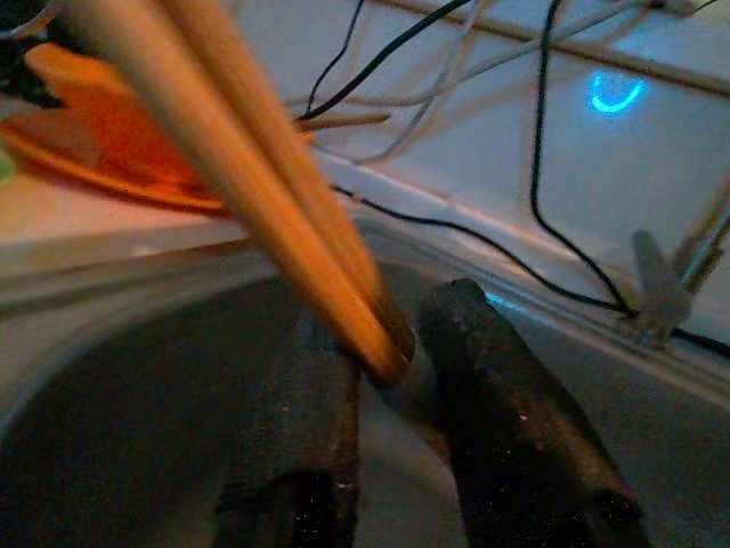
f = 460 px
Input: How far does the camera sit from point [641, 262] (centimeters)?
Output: I'd estimate 33 centimeters.
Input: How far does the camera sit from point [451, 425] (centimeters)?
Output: I'd estimate 7 centimeters.
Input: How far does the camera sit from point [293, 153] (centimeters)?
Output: I'd estimate 6 centimeters.
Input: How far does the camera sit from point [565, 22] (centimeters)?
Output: I'd estimate 36 centimeters.
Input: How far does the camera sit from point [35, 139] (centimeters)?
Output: I'd estimate 29 centimeters.
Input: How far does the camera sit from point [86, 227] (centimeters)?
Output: I'd estimate 23 centimeters.
